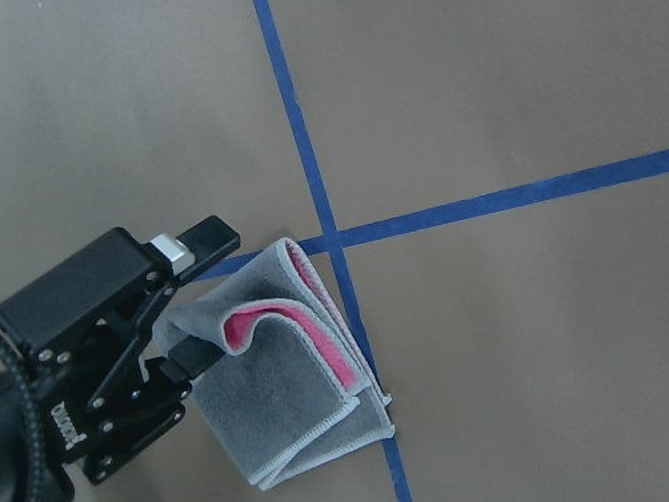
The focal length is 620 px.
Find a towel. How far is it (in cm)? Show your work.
Location: (293, 400)
Edges: (222, 284), (333, 458)
Size in pixels = √((333 − 222)² + (458 − 284)²) = 206 px
Actual size ≈ 12.4 cm
Distance from the camera = focal length × actual size ÷ size in pixels = 620 × 12.4 ÷ 206 = 37.3 cm
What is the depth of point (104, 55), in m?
0.422
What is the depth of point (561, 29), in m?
0.283
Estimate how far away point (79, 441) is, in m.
0.280
